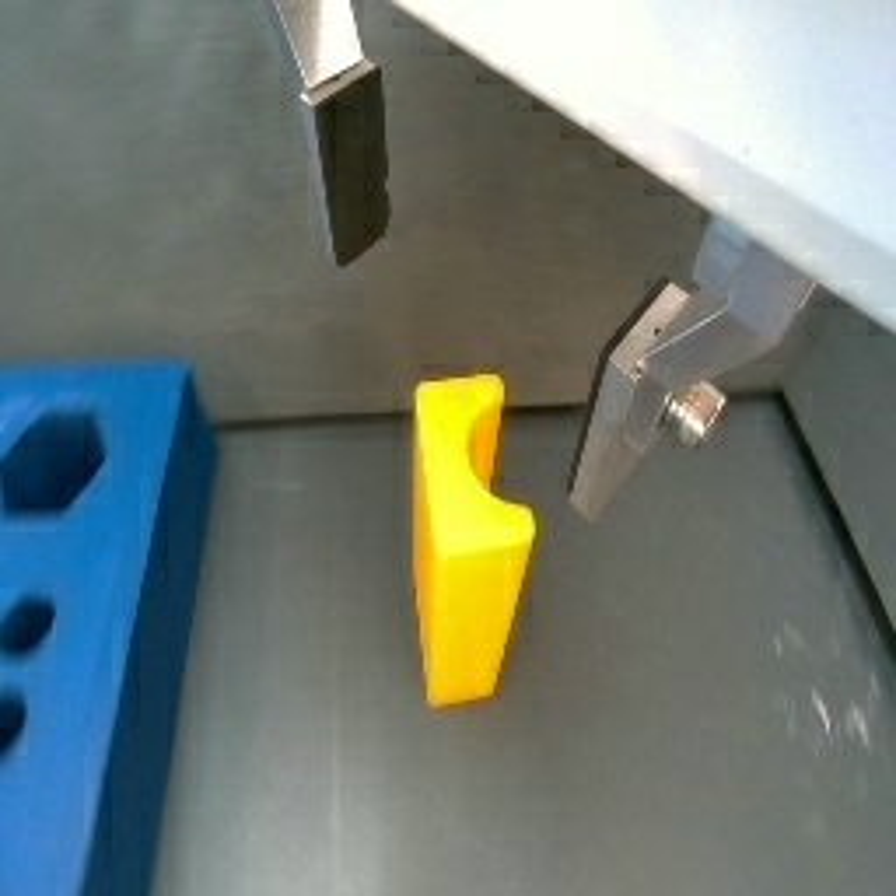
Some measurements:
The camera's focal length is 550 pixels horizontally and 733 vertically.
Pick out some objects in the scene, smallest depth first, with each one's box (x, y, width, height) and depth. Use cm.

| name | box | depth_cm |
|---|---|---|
| yellow plastic block | [413, 374, 123, 333] | 15.2 |
| blue block with holes | [0, 360, 217, 536] | 21.9 |

